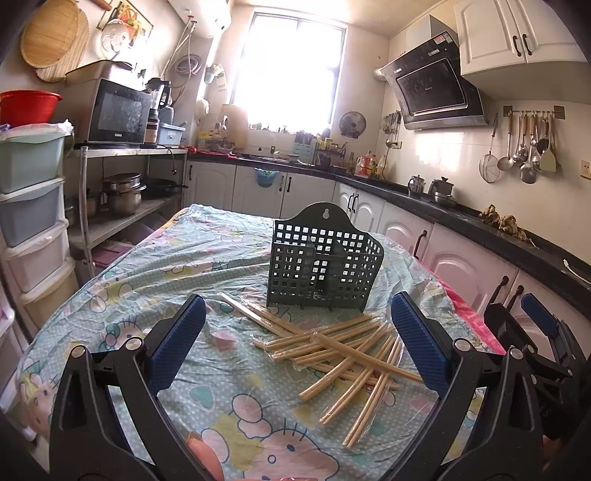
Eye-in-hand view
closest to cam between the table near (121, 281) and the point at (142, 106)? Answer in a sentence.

The table near (121, 281) and the point at (142, 106) differ in depth, and the closer of them is the table near (121, 281).

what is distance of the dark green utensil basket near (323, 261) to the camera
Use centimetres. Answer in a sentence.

The dark green utensil basket near (323, 261) appears at a camera distance of 34 centimetres.

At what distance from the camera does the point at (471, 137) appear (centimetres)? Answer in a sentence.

In camera coordinates, the point at (471, 137) has a depth of 98 centimetres.

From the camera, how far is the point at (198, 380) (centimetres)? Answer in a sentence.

From where the picture was taken, the point at (198, 380) is about 19 centimetres away.

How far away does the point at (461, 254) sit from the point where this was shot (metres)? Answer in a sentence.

Measured from the camera, the point at (461, 254) is 0.56 metres away.

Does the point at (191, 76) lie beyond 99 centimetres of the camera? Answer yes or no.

Yes

